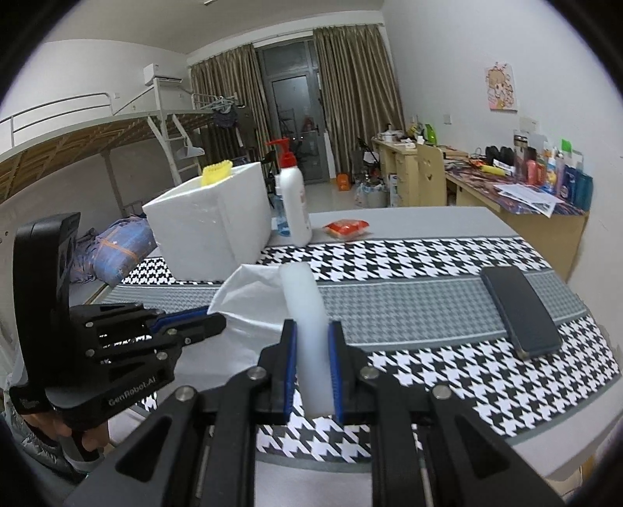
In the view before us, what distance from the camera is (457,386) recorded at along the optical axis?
16.9 cm

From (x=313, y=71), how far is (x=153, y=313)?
413.7cm

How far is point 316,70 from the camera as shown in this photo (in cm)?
285.6

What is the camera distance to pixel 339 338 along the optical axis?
0.330 ft

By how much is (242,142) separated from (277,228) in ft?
10.716

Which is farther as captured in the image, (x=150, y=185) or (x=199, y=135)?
(x=199, y=135)

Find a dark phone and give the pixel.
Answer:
(520, 312)

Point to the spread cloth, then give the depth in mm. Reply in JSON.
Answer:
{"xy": [241, 296], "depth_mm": 177}

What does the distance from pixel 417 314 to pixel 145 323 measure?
10.83 inches

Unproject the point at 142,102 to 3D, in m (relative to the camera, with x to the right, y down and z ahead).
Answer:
(-2.245, -2.160, 1.983)

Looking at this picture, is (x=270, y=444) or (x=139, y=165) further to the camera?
(x=139, y=165)

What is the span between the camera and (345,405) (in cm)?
6.4

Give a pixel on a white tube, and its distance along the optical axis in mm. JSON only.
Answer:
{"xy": [306, 308], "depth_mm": 131}

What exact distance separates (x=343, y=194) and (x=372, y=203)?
0.802 metres

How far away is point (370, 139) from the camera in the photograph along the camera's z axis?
324.4 cm

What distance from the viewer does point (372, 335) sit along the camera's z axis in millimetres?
244

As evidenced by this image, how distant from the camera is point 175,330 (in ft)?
0.454

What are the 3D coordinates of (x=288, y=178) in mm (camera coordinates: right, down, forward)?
(-39, -145, 378)

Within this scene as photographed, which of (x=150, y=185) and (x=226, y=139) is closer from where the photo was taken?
(x=150, y=185)

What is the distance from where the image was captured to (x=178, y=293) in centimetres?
37.3
